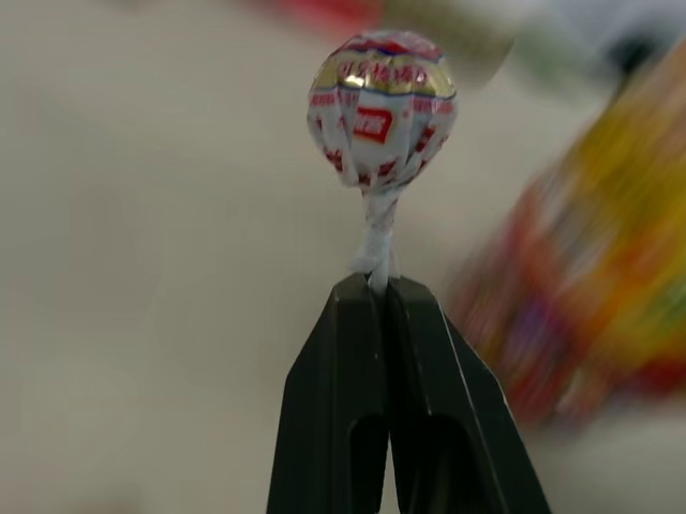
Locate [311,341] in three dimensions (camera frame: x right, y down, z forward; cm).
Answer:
(-0.5, 1.4, 7.3)

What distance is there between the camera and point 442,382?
0.06 meters

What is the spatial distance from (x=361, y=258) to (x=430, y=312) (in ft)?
0.08

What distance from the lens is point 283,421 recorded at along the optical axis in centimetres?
6.1

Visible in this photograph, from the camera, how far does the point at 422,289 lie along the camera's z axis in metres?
0.09

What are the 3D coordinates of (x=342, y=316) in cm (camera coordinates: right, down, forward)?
(0.0, 1.0, 7.3)

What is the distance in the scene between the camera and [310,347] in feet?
0.23

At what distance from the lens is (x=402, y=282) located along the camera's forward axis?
0.09 meters

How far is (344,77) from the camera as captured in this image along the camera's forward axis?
8.5 cm

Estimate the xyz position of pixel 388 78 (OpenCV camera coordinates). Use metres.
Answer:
(0.009, -0.035, 0.082)

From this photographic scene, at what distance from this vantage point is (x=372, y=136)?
0.274ft

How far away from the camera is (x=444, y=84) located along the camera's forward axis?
88 mm

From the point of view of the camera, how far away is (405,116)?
8.2cm

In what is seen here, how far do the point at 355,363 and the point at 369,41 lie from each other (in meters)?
0.07

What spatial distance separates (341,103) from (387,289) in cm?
3.9
